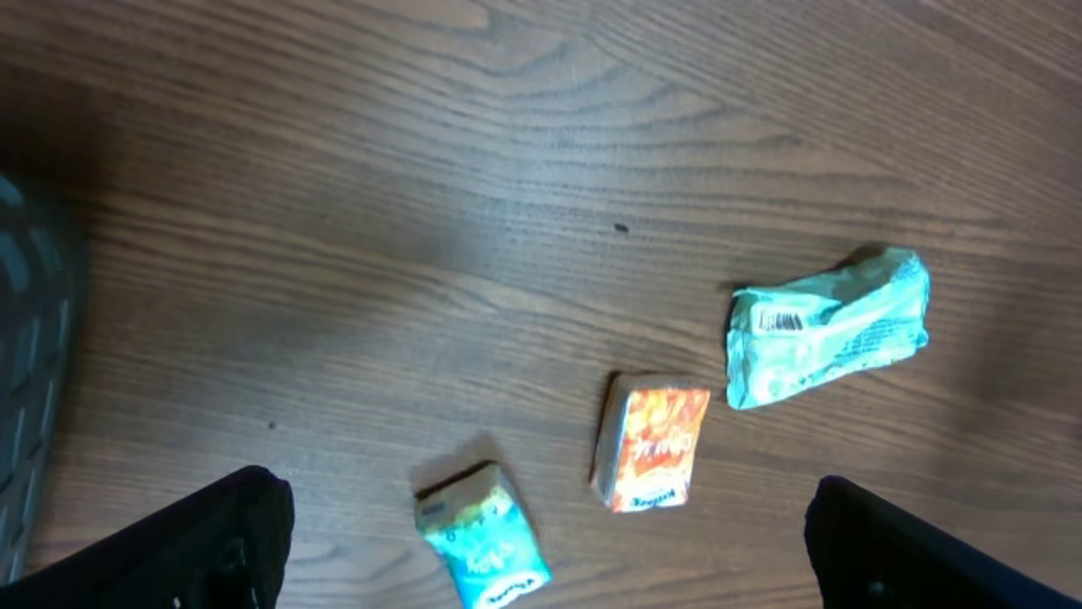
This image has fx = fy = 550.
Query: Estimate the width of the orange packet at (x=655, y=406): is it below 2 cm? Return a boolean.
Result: false
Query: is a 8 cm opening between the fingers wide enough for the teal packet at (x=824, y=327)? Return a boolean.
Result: true
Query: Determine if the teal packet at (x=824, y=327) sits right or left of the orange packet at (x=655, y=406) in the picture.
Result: right
